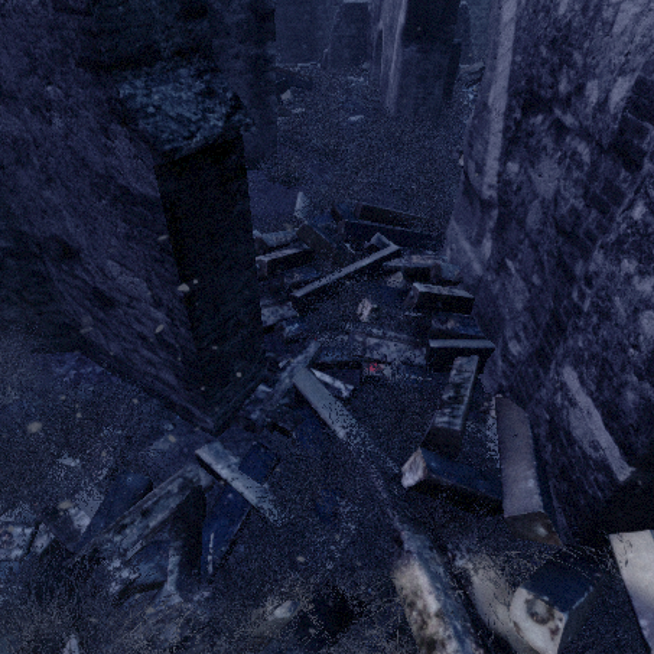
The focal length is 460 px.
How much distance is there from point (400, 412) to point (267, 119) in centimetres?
539

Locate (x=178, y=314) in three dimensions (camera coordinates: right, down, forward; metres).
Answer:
(-0.89, -0.07, 2.73)

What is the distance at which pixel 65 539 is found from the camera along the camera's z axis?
2.64m

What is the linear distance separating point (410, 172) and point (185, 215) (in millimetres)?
5252

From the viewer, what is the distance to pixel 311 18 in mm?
13314

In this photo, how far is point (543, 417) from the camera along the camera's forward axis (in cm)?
298

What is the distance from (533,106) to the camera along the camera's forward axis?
3.25 m

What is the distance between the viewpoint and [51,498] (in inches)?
103

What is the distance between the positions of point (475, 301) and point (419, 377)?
0.90 m

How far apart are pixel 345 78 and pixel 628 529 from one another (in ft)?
36.9

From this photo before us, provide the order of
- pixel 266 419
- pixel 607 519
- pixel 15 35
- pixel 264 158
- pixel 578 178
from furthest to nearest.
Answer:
pixel 264 158 > pixel 266 419 > pixel 578 178 > pixel 607 519 > pixel 15 35

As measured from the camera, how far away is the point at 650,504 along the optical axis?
2.35m

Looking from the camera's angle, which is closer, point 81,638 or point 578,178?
point 81,638

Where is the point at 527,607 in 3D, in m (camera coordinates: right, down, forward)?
(0.86, 1.21, 2.00)

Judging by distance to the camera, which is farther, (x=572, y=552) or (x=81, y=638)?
(x=572, y=552)

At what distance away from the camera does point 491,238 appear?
13.2 ft

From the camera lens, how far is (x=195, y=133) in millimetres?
2179

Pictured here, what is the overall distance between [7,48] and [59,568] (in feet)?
8.66

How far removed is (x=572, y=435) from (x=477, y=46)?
49.3 feet

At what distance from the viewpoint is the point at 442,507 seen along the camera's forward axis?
2687 mm

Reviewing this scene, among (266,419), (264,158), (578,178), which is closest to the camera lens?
(578,178)

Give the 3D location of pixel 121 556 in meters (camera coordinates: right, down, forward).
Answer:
(-1.19, 1.33, 2.60)
